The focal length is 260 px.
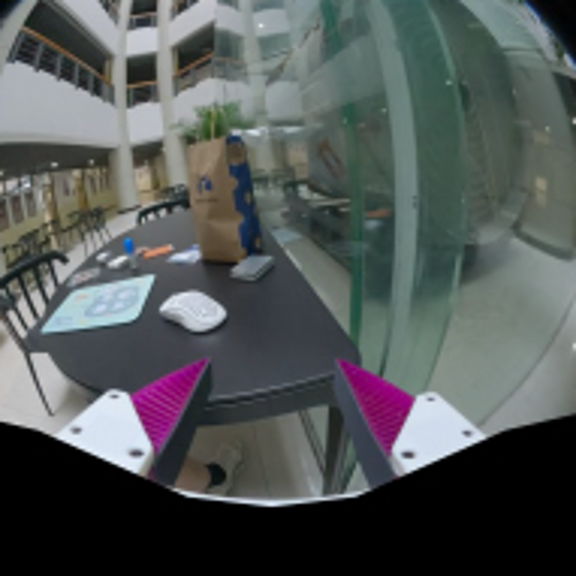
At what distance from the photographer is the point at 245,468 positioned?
89.2 centimetres

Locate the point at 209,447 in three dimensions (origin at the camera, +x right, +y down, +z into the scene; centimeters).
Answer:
(-33.5, 72.6, 98.5)

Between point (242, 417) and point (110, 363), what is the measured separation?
0.690 ft

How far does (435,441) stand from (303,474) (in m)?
1.05

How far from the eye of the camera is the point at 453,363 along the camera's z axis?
1.27 metres

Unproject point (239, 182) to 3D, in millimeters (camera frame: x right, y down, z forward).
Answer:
(-104, -230, 538)

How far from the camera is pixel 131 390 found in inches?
10.37

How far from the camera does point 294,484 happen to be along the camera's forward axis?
0.82 m

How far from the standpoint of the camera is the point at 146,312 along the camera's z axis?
43.8 cm

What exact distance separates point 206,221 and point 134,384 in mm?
414

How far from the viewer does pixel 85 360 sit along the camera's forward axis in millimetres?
306

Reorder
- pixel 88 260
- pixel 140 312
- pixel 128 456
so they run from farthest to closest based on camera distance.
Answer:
pixel 88 260 > pixel 140 312 > pixel 128 456

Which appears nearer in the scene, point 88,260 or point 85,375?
point 85,375

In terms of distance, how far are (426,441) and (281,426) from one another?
117.9 cm

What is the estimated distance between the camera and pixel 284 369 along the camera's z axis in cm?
29.6

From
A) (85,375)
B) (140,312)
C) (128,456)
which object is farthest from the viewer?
(140,312)

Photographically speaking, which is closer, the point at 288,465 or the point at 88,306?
the point at 88,306

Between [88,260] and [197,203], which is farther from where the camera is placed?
[88,260]

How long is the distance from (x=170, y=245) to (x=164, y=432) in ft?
2.73

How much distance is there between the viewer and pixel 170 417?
0.10m

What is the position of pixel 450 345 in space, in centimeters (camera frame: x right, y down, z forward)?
(103.3, 38.0, 141.0)

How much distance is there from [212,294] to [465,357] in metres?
1.53

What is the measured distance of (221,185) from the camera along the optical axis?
0.53 m
